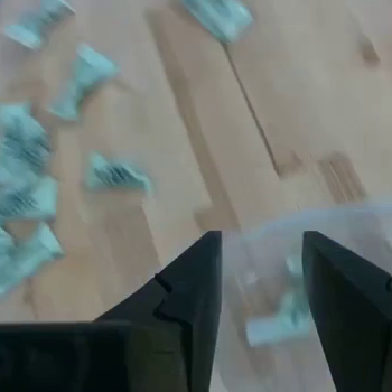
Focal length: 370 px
How far away is the packet near (278, 318) from the hand's fingertips?
A: 5.2 cm B: 2.5 cm C: 11.0 cm D: 23.2 cm
Answer:
C
